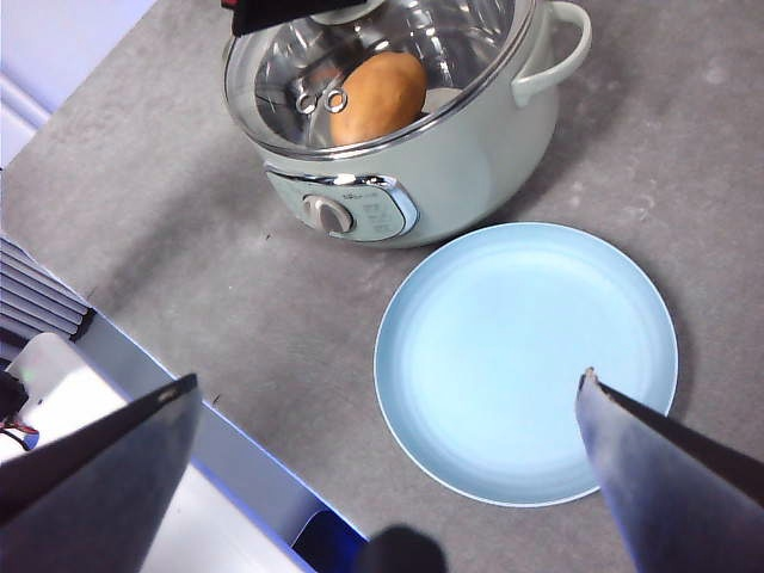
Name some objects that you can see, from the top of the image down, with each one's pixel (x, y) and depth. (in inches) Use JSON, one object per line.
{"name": "glass pot lid", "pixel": [283, 84], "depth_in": 18.0}
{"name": "light blue plate", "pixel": [482, 351], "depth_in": 15.4}

